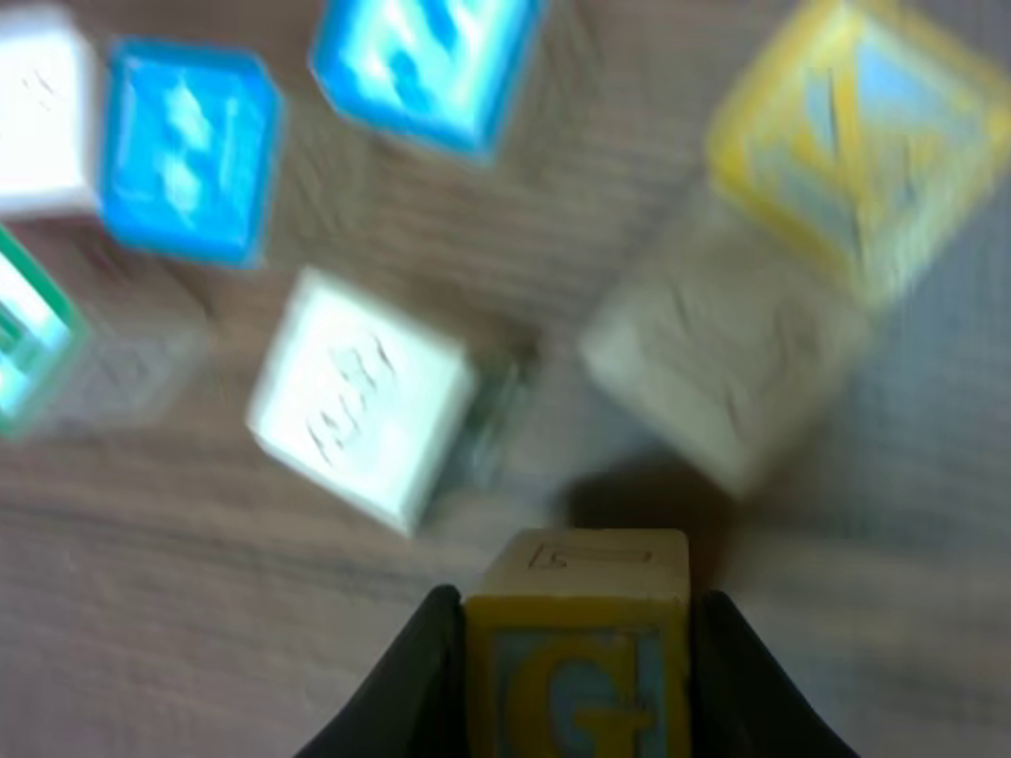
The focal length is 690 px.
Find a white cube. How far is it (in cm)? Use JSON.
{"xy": [367, 401], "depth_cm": 10.6}
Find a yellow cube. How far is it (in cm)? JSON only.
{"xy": [868, 123], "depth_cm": 8.7}
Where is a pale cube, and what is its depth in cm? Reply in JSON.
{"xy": [731, 363], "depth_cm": 9.2}
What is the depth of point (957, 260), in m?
0.114
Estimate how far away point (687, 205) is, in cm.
12.4
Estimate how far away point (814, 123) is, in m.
0.088
